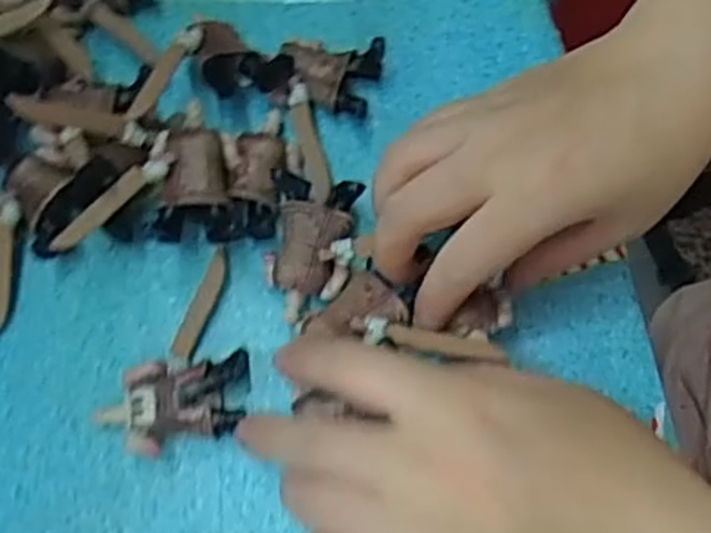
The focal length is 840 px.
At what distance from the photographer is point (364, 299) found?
32.5cm

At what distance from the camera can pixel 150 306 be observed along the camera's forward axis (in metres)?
0.351

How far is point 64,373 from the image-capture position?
34.3 centimetres

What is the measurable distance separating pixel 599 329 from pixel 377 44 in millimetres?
153

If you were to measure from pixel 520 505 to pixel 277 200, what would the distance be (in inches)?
6.47

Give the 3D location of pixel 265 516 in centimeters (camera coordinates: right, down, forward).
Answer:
(-3.4, 9.3, 32.1)

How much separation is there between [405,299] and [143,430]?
0.110 m

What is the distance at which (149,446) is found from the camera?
1.034 ft

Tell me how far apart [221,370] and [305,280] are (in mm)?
47

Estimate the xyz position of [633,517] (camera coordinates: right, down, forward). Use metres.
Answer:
(0.075, 0.067, 0.227)

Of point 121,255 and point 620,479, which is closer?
point 620,479

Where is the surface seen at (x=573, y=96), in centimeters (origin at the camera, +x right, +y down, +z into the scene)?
(7.4, -5.8, 28.3)

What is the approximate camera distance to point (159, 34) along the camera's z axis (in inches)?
15.30

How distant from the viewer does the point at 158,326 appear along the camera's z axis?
0.347 meters

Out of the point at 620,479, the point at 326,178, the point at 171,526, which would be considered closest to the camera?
the point at 620,479

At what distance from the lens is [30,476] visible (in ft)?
1.088

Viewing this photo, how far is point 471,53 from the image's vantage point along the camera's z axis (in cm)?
38.0

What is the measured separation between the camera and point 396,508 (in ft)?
0.816

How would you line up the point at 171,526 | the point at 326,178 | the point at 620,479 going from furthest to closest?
the point at 326,178 > the point at 171,526 > the point at 620,479

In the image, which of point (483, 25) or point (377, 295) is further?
point (483, 25)

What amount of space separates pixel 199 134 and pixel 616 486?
20.5cm

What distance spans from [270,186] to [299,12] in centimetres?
10.0

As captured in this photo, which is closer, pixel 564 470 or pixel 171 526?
pixel 564 470
